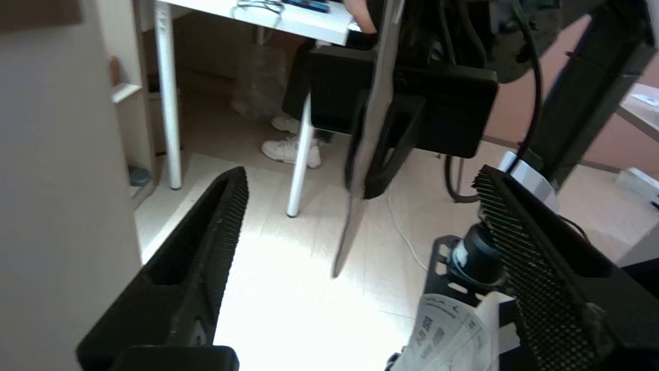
pixel of the white table leg	column 165, row 86
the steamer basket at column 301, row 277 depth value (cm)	no steamer basket visible
